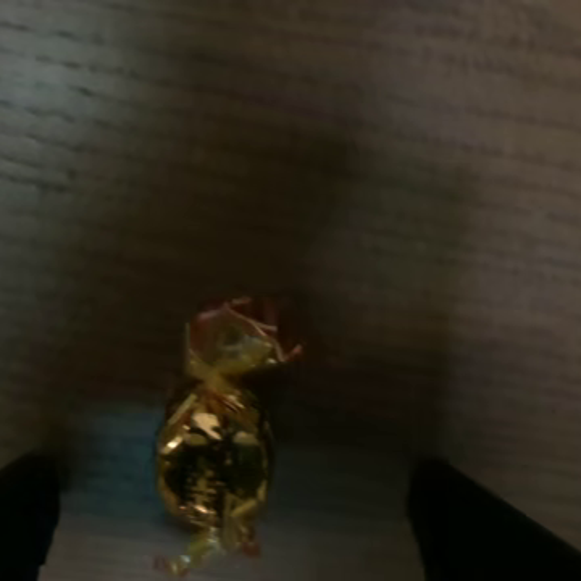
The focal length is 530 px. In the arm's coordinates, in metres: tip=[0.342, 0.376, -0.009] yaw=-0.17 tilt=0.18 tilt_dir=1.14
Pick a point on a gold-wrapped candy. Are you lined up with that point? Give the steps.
Gold-wrapped candy: at (213, 444)
Where the gripper would land: (240, 457)
Error right in the picture ≈ -0.004 m
Error up in the picture ≈ 0.008 m
Picture right, in the arm's axes = (cos(yaw), sin(yaw)) = (cos(-0.17), sin(-0.17)) = (0.986, -0.169)
Picture up, in the arm's axes = (-sin(yaw), cos(yaw)) = (0.169, 0.986)
Move = error right * picture right + error up * picture up = -0.004 * (0.986, -0.169) + 0.008 * (0.169, 0.986) = (-0.003, 0.009) m
Goal = tip + move = (0.342, 0.376) + (-0.003, 0.009) = (0.339, 0.385) m
Distance to move = sqrt((-0.003)^2 + 0.009^2) = 0.009 m
Lined up (within 0.02 m)? 0.009 < 0.02, so yes
